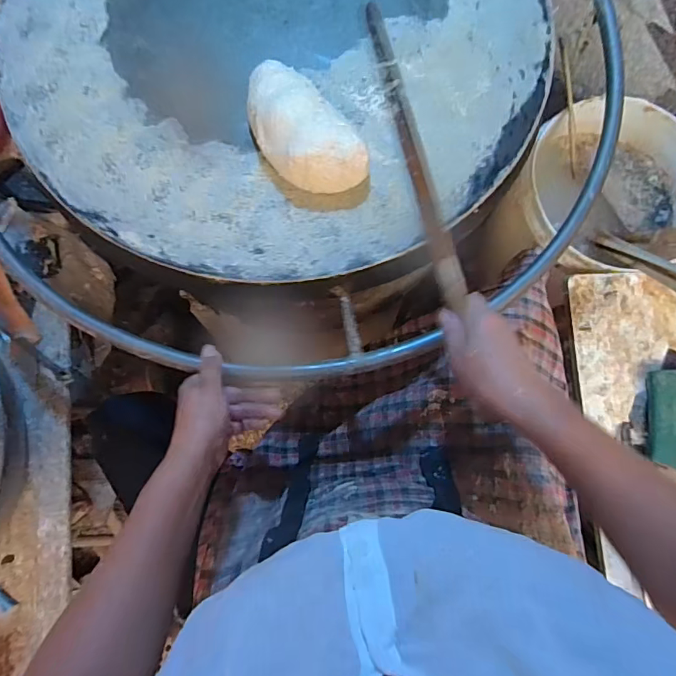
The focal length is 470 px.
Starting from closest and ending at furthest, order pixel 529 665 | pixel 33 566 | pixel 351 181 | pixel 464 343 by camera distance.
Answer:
pixel 529 665 → pixel 464 343 → pixel 351 181 → pixel 33 566

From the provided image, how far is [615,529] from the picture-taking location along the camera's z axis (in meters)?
0.360

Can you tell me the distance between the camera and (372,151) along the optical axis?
514 millimetres

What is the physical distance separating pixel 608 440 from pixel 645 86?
767 millimetres

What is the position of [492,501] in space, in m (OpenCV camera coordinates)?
(0.171, 0.181, 0.522)

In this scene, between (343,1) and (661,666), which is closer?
(661,666)

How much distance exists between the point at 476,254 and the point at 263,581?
78.9cm

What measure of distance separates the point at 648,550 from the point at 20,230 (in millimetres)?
861

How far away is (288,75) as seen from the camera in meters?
0.494

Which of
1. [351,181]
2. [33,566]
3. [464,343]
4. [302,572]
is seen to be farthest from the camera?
[33,566]

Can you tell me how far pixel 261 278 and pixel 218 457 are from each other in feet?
0.599

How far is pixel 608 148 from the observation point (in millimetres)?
551

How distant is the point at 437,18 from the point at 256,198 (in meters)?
0.306

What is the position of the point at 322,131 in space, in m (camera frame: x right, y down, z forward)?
(-0.015, -0.204, 0.466)

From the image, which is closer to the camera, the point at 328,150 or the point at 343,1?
the point at 328,150

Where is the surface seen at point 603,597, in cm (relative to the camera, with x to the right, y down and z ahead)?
(16.1, 15.7, 28.6)

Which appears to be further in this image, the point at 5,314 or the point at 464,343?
the point at 5,314

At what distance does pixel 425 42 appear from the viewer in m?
0.543

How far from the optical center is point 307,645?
244mm

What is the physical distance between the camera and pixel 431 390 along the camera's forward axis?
587mm

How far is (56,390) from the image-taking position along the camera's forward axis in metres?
0.681

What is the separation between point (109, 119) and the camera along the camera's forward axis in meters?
0.521

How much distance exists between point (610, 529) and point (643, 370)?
383 millimetres
